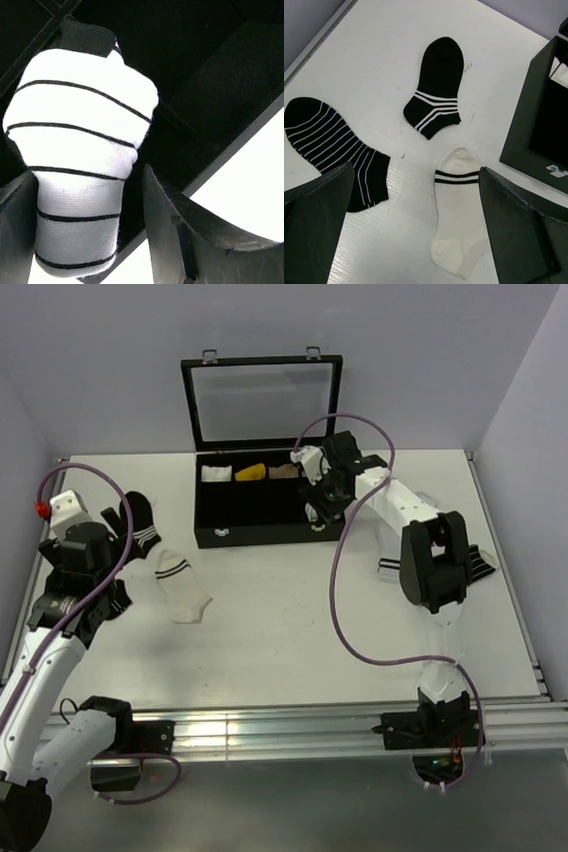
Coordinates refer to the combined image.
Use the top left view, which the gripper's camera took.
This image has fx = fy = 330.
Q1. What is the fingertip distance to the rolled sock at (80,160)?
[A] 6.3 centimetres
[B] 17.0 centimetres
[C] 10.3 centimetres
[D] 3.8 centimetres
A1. [D]

